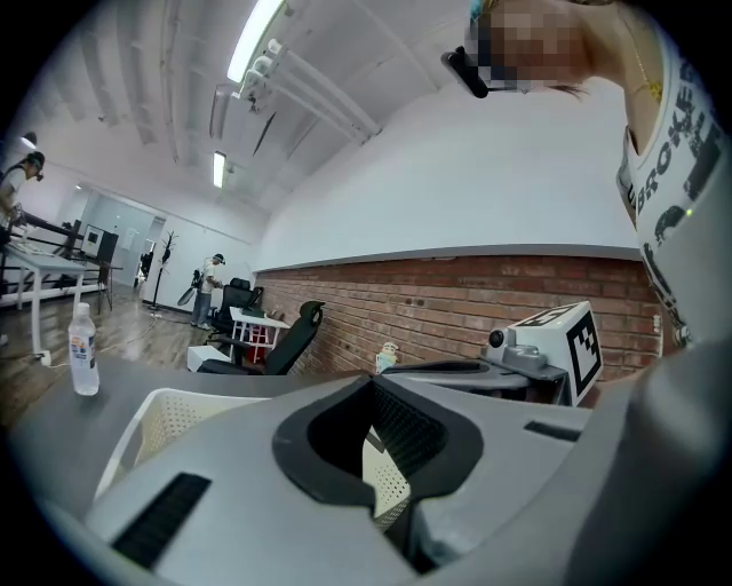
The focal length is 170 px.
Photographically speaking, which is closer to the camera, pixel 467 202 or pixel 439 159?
pixel 467 202

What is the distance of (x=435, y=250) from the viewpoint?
0.738 metres

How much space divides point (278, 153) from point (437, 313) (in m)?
3.267

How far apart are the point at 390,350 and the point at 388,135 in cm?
172.9

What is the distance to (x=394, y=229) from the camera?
36.06 inches

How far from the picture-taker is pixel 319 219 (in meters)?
1.665

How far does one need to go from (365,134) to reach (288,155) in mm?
1586

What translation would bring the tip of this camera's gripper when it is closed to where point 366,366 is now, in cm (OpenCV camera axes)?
(-1.4, 39.7, 87.4)

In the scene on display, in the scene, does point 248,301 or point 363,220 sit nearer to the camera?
point 363,220

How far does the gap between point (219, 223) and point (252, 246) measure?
1045mm

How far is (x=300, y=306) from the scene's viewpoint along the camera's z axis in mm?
1773

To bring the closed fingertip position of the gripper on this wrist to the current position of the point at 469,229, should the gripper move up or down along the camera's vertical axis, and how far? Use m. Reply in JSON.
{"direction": "up", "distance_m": 0.306}

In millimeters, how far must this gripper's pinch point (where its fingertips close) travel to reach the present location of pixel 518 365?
118

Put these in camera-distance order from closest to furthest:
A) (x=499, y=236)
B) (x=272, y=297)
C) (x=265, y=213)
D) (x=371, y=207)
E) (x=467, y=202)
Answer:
(x=499, y=236), (x=467, y=202), (x=371, y=207), (x=272, y=297), (x=265, y=213)

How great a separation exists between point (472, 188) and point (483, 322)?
0.591 m

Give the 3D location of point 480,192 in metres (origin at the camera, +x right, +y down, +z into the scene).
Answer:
(0.489, -0.427, 0.612)

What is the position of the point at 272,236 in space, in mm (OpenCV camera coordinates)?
(-1902, -1106, 3145)

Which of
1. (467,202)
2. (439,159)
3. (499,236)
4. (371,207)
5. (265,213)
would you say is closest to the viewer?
(499,236)

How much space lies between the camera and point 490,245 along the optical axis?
1.842 ft

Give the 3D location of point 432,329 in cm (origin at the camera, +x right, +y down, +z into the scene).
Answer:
(30.9, 17.9, 78.2)

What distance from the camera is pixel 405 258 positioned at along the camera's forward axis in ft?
3.065

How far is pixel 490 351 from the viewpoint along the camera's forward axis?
150 millimetres

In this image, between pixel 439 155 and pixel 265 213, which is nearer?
pixel 439 155

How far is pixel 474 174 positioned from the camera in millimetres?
644

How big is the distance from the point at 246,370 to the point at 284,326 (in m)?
0.699

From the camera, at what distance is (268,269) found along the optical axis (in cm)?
271.0

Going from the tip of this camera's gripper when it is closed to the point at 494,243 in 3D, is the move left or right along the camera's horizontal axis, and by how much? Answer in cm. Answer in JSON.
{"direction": "right", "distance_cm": 46.2}
